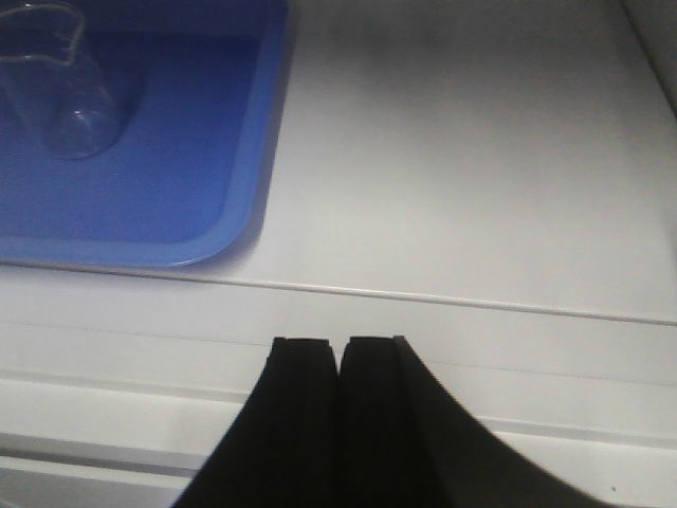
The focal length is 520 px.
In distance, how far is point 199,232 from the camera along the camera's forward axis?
291 millimetres

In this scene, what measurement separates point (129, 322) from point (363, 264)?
0.399 feet

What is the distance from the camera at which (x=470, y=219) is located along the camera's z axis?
305mm

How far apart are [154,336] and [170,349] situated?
0.013 metres

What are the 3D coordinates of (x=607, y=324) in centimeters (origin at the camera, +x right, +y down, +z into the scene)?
(13.2, 4.2, 26.2)

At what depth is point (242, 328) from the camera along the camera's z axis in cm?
25.8

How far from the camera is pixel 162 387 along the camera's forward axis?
0.778 ft

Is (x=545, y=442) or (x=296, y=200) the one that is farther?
(x=296, y=200)

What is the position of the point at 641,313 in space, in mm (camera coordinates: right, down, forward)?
(150, 38, 265)

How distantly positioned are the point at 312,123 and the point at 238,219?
0.123 m

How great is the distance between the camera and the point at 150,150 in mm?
334

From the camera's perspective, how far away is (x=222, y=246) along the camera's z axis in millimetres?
253

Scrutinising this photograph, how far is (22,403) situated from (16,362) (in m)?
0.020

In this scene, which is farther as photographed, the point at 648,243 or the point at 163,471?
the point at 648,243

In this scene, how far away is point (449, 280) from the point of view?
27.7 cm

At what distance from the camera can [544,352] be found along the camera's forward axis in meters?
0.251

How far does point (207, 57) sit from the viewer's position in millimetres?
400

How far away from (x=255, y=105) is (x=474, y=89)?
165 millimetres

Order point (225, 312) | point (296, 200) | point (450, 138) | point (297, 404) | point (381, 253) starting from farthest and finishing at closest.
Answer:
point (450, 138)
point (296, 200)
point (381, 253)
point (225, 312)
point (297, 404)

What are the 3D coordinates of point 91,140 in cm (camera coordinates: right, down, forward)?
(-15.3, -6.0, 32.6)

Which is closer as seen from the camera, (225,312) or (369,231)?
(225,312)

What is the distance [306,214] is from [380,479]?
24.0 centimetres

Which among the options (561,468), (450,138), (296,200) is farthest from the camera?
(450,138)
